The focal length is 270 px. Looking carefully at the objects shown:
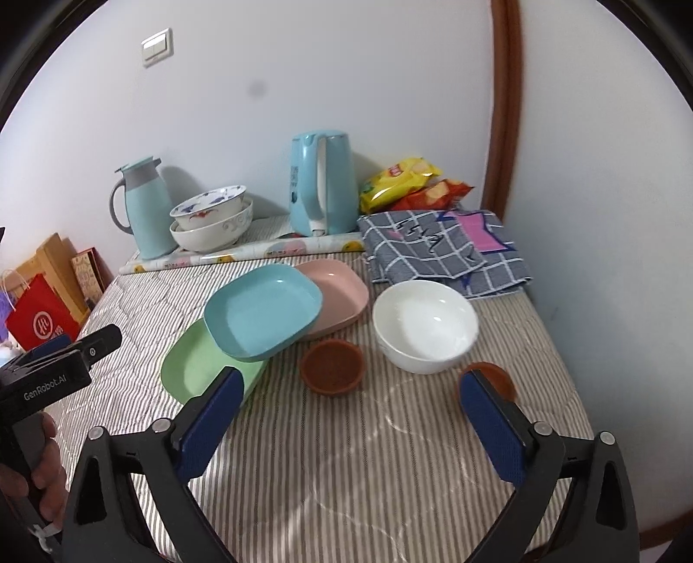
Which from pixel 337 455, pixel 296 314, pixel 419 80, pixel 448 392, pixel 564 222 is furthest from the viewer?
pixel 419 80

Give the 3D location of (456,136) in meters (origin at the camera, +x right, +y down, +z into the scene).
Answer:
(0.251, -0.382, 0.527)

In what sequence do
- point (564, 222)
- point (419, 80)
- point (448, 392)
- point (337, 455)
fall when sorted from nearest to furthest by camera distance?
point (337, 455) → point (448, 392) → point (564, 222) → point (419, 80)

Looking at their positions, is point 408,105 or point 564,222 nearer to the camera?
point 564,222

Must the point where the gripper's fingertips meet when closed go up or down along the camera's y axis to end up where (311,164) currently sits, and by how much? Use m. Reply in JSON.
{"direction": "up", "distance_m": 0.240}

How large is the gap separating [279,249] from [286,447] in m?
0.340

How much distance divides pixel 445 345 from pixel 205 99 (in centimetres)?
68.4

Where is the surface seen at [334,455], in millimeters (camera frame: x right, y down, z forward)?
(-18, 163, 236)

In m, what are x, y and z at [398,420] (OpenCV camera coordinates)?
(0.050, 0.134, 0.262)

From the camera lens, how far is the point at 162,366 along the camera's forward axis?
27.7cm

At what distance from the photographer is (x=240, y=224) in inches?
19.02

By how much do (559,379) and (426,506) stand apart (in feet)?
0.812

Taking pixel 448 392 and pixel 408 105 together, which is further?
pixel 408 105

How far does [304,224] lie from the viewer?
0.496 m

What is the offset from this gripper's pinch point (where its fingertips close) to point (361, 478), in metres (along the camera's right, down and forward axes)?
(0.008, 0.143, 0.088)

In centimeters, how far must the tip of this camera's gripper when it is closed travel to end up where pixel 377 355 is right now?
20.4

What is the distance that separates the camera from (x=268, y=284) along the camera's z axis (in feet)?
1.190

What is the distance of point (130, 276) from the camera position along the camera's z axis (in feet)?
1.566

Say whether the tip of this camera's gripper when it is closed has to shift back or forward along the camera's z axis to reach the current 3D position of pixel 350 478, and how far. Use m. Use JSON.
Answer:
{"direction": "forward", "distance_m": 0.088}

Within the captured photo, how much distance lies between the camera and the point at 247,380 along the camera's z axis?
0.287m

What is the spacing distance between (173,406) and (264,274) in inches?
8.92

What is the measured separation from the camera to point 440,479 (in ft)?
0.689

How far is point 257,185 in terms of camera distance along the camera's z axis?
0.580 metres

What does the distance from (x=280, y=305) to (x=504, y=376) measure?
29.0 cm

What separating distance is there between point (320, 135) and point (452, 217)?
0.864 feet

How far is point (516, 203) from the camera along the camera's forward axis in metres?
0.540

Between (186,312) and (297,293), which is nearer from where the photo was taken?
(297,293)
